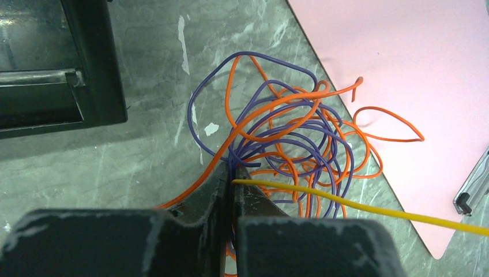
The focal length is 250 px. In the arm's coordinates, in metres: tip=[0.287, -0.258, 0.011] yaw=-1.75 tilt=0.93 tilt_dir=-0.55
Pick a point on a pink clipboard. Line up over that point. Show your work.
Pink clipboard: at (412, 44)
Where the gripper would land: (230, 167)
Gap right in the image ~ 0.167 m
Gap up in the image ~ 0.098 m
Image right, in the arm's axes = (cos(yaw), sin(yaw)) = (cos(-1.75), sin(-1.75)) = (-0.178, -0.984)
Image up, in the arm's axes = (-sin(yaw), cos(yaw)) = (0.984, -0.178)
Move = gap right * image right + gap up * image up = 0.167 * (-0.178, -0.984) + 0.098 * (0.984, -0.178) = (0.067, -0.182) m
Goal = tip + move = (0.287, -0.258) + (0.067, -0.182) = (0.354, -0.440) m
Length of the move = sqrt(0.067**2 + (-0.182)**2) = 0.194 m
Lined up before moving (within 0.02 m)? 0.194 >= 0.02, so no
